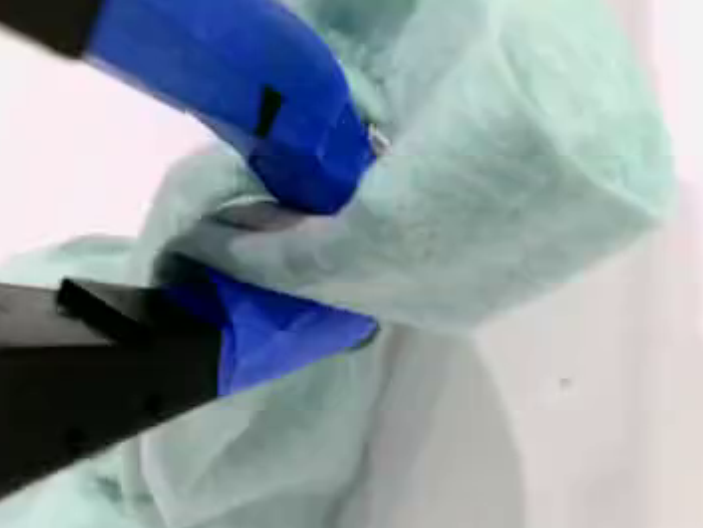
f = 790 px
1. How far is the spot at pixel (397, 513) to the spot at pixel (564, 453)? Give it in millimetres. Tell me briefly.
~40 mm
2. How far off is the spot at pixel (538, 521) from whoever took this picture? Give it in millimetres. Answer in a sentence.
The camera is 143 mm from the spot at pixel (538, 521).
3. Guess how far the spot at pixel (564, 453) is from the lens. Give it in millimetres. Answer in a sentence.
The spot at pixel (564, 453) sits about 145 mm away.
